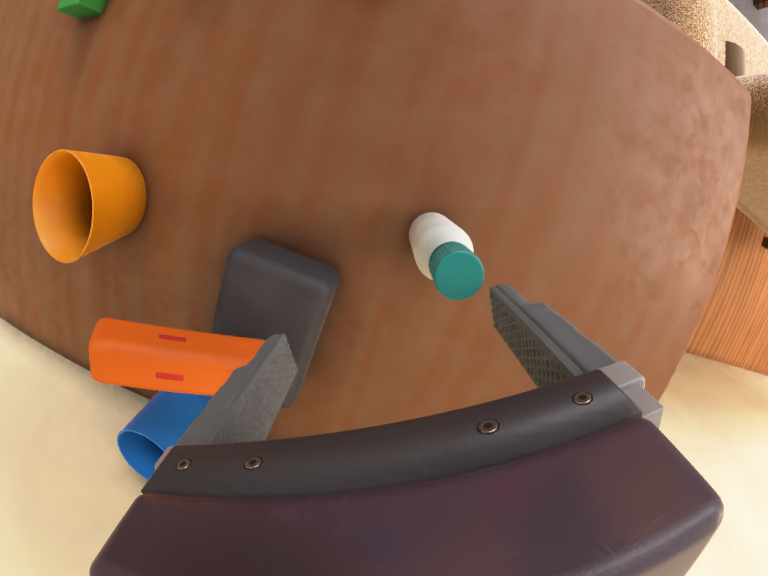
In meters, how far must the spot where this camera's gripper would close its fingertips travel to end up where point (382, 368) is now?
0.162

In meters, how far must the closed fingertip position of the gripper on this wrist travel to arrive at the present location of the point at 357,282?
0.132

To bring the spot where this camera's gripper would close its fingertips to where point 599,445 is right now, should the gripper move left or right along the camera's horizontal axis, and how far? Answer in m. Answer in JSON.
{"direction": "right", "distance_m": 0.033}

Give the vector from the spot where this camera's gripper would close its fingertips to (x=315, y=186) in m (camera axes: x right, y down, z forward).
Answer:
(-0.061, -0.109, 0.101)

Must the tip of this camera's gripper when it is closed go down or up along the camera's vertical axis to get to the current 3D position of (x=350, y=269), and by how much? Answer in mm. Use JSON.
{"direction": "up", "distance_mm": 39}

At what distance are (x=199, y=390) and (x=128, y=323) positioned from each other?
0.211 ft

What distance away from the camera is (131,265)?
0.310 m

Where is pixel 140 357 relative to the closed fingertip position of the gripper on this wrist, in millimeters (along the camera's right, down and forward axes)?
(-148, 18, -12)

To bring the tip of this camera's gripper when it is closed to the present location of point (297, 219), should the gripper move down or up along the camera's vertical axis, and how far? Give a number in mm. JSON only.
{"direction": "up", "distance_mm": 82}

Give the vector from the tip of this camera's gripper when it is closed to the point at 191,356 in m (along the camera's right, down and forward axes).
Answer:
(-0.121, 0.019, 0.007)

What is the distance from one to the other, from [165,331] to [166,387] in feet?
0.119

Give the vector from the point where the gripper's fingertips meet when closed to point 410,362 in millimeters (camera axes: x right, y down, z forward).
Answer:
(23, 49, 149)

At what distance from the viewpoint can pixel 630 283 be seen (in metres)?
0.304

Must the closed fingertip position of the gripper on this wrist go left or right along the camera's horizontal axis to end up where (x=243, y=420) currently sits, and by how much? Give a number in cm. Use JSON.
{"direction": "left", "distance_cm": 5.6}

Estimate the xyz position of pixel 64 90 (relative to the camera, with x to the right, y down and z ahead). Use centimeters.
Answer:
(-37.8, -23.4, 24.5)

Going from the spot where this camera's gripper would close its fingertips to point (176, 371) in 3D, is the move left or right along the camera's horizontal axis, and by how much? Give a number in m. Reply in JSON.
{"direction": "left", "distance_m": 0.131}

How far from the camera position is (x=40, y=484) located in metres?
0.186

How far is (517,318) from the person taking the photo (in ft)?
0.443

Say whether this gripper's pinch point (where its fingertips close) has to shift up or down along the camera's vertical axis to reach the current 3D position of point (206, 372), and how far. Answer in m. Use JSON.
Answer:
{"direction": "down", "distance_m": 0.030}

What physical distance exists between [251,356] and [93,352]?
0.104 m
